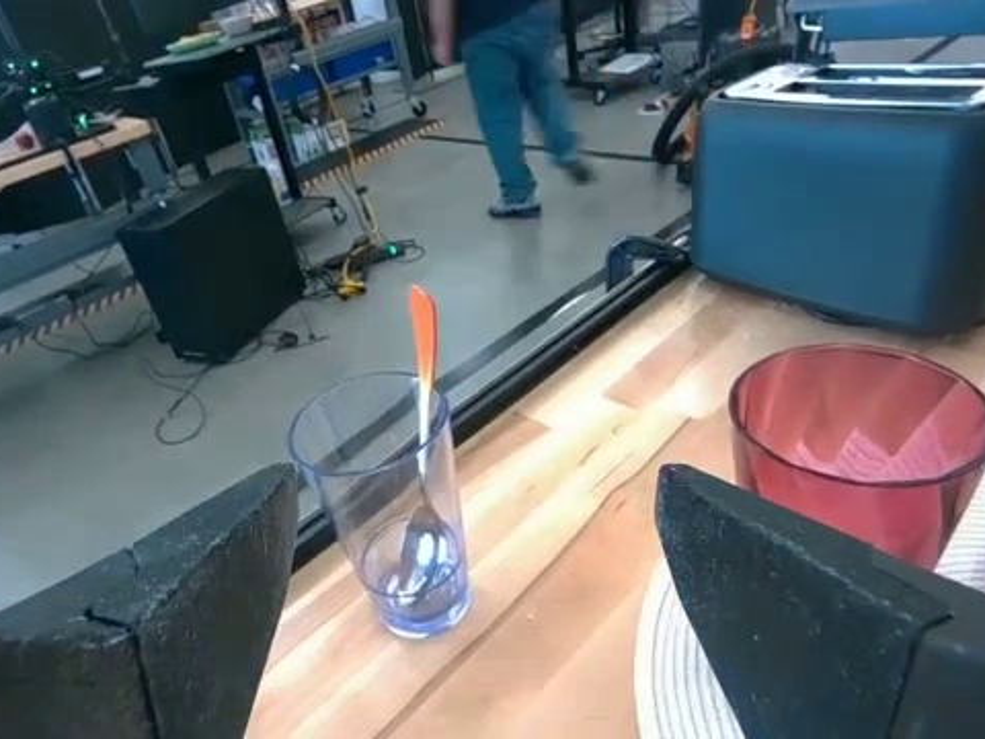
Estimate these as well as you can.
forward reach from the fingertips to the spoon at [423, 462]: 20.2 cm
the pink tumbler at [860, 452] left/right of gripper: right
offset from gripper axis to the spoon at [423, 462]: left by 0.8 cm, down by 9.9 cm
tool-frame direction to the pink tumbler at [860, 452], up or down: down
